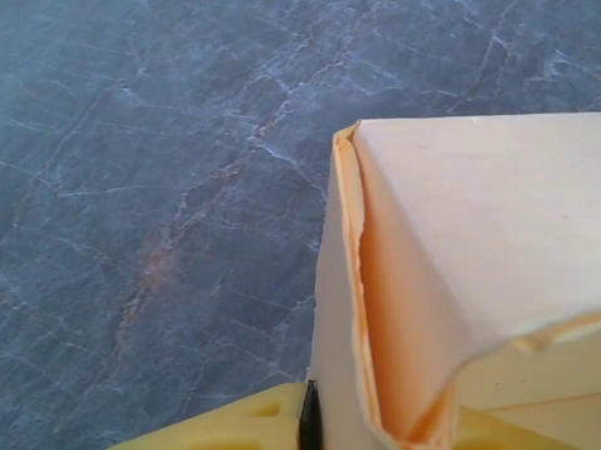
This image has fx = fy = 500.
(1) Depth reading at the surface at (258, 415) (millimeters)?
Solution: approx. 78 mm
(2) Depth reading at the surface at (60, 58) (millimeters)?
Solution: approx. 214 mm
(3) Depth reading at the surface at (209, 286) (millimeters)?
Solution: approx. 160 mm
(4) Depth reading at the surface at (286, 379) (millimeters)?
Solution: approx. 145 mm
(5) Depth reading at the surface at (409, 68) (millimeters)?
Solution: approx. 226 mm
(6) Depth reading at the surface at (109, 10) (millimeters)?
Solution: approx. 235 mm
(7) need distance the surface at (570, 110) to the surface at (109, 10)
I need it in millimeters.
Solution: approx. 217 mm
